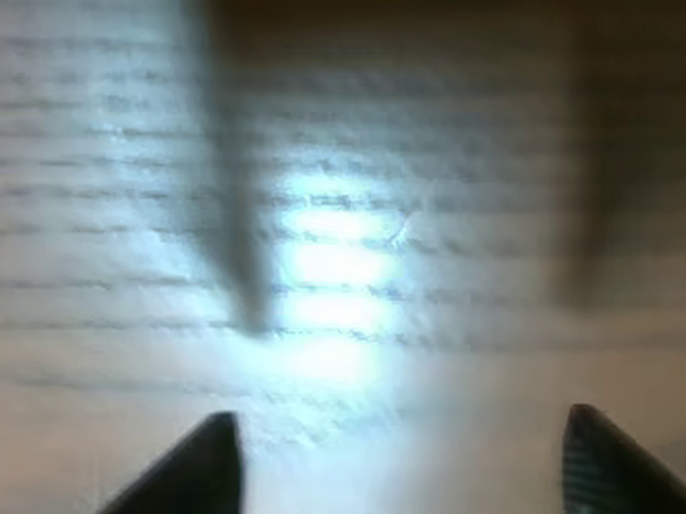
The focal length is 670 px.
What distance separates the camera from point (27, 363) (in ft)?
0.370

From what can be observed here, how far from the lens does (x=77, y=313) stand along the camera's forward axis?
4.19 inches

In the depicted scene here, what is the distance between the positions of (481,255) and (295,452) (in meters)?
0.054

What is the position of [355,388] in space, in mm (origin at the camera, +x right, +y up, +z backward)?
(2, -22, -117)

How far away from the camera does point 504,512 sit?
0.455ft

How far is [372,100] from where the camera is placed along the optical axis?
85 millimetres

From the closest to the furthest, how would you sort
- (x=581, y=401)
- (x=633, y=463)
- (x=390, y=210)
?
(x=633, y=463)
(x=390, y=210)
(x=581, y=401)

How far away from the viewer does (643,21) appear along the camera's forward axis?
0.078 metres

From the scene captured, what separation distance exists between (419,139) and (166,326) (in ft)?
0.164

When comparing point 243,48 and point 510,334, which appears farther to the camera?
point 510,334

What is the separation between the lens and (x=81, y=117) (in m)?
0.087

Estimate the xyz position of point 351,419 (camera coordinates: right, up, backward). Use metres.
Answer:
(0.002, -0.029, -0.121)

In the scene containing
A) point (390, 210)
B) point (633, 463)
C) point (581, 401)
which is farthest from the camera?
point (581, 401)

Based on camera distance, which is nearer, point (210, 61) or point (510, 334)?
point (210, 61)

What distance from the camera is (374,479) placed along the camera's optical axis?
0.132 meters

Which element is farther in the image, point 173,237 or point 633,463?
point 173,237

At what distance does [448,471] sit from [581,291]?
1.89 inches

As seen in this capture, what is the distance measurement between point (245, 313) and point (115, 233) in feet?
0.075

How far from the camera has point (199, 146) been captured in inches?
3.50

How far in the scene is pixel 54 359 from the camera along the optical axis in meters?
0.112

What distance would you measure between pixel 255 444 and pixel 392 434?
25mm

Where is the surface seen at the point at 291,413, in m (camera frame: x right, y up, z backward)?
(-0.009, -0.027, -0.120)
